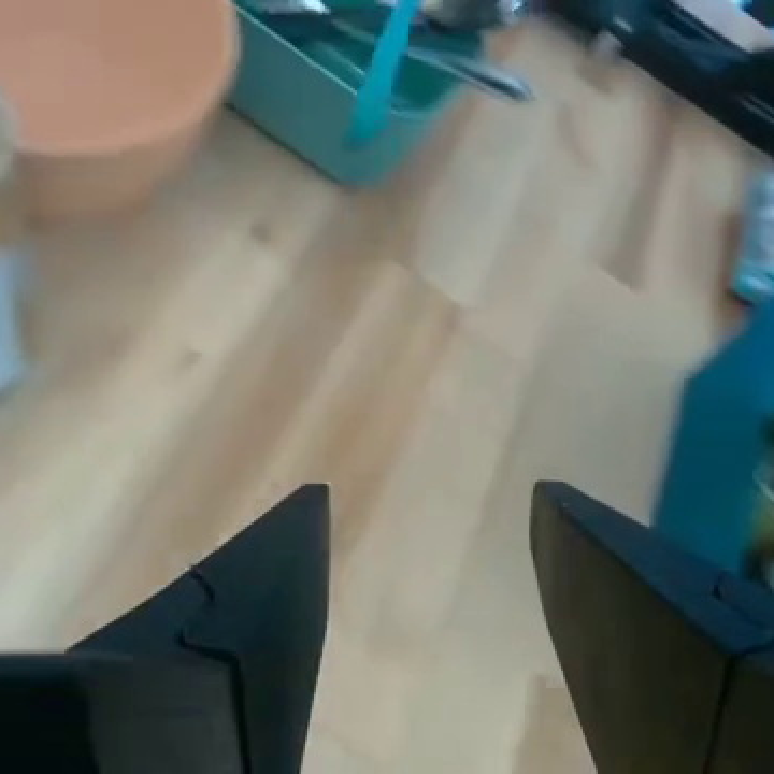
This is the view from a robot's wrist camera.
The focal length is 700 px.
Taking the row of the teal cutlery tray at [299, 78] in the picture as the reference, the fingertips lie below it.
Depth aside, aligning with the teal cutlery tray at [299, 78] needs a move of 5 centimetres to the left and 8 centimetres up.
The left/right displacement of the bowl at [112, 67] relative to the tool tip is 13 centimetres to the left.
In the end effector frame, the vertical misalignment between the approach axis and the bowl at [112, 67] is 9 centimetres up.
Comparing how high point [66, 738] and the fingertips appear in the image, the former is lower.
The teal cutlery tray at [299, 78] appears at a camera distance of 30 centimetres.
